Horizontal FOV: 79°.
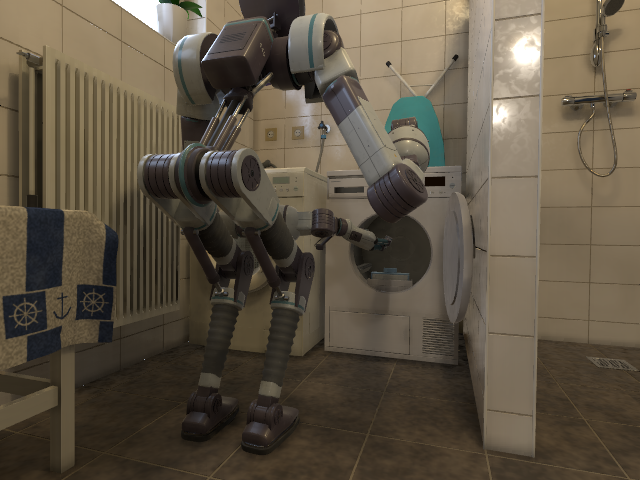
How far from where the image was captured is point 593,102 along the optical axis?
1.986 meters

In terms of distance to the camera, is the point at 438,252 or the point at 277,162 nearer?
the point at 438,252

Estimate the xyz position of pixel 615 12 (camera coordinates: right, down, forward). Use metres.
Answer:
(1.451, -1.117, 1.921)

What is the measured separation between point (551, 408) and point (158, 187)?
1.374 m

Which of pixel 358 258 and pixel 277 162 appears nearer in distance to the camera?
pixel 358 258

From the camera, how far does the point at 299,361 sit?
172.4 centimetres

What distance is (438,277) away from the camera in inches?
66.37

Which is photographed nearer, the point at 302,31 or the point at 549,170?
the point at 302,31

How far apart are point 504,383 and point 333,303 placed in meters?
0.916

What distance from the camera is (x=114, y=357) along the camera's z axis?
1.566 m

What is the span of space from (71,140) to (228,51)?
586 mm

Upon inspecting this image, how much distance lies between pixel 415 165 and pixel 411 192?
188 mm

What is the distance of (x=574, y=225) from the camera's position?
208.2 cm

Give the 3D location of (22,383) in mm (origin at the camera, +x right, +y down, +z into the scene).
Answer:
(-726, 350, 955)

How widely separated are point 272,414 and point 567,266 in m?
1.829

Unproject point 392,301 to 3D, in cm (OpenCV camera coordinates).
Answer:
(32.3, 27.4, 174.5)

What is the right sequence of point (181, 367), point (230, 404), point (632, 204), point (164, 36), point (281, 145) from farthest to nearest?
point (281, 145) → point (632, 204) → point (164, 36) → point (181, 367) → point (230, 404)

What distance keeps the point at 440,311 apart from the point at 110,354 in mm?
1362

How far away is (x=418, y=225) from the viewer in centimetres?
216.3

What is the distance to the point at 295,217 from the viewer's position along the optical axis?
1336 millimetres

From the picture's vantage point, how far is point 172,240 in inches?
65.15

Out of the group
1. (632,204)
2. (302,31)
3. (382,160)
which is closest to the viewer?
(382,160)

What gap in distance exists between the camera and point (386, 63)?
7.575 ft
